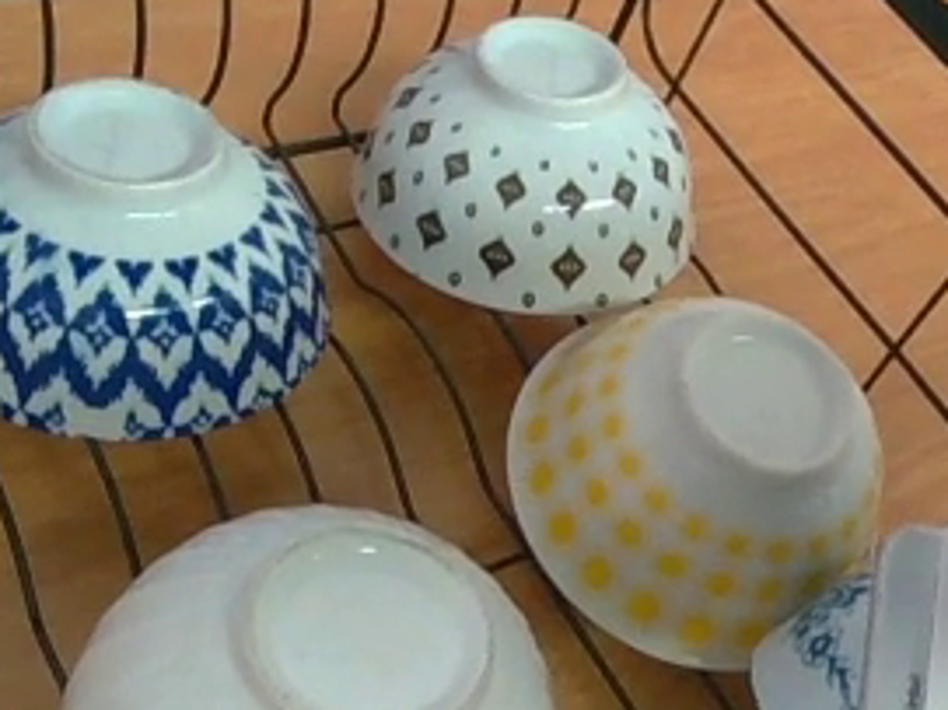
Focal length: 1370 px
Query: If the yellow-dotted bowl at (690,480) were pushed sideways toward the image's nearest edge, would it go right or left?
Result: right
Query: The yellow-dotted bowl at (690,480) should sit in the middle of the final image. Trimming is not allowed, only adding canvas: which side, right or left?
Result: right
